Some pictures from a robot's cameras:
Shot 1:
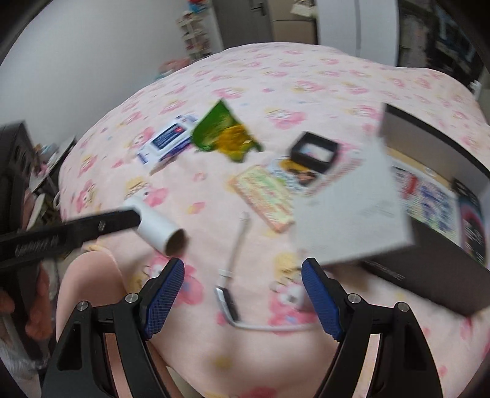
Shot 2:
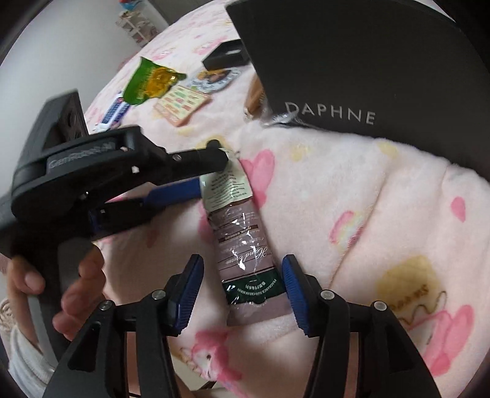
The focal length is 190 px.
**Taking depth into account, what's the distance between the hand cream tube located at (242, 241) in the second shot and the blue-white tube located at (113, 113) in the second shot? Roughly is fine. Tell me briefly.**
Approximately 41 cm.

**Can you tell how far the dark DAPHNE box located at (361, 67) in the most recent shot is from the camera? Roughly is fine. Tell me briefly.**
Somewhere near 7 cm.

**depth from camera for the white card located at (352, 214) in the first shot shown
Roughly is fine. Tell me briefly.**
I'd estimate 14 cm.

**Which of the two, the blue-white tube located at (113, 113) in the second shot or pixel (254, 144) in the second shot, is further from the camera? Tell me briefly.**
The more distant is the blue-white tube located at (113, 113) in the second shot.

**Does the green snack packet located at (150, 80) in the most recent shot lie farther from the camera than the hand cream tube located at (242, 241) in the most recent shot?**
Yep.

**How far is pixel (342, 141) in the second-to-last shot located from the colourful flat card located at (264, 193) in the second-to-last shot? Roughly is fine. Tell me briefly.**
I get 19 cm.

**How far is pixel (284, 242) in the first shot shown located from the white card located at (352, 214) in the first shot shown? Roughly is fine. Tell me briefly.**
I get 10 cm.

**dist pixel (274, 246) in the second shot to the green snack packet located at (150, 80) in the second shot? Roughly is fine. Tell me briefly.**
Roughly 34 cm in a straight line.

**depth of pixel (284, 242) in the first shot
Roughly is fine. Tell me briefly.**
Its depth is about 22 cm.

